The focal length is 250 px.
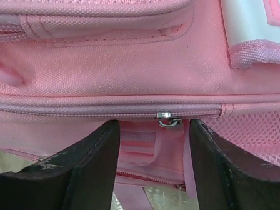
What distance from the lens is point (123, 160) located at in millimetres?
157

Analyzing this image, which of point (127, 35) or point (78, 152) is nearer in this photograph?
point (78, 152)

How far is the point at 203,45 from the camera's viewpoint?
4.64 inches

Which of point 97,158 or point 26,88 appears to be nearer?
point 97,158

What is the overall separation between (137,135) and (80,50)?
61mm

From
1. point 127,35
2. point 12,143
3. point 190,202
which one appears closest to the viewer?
point 127,35

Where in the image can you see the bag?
(107, 64)

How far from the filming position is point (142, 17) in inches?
3.90

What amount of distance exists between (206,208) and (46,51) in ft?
0.32

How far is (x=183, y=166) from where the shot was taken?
0.522ft

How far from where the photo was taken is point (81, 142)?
4.10 inches

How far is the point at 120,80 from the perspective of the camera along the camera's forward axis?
11.9cm

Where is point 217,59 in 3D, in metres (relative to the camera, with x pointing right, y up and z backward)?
(0.039, 0.023, -0.119)

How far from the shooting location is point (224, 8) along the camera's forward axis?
0.12m

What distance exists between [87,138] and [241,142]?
9.1 centimetres

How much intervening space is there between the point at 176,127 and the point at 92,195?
6.9 centimetres

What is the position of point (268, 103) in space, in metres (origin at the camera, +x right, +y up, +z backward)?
(0.069, 0.001, -0.126)

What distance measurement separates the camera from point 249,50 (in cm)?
11.0
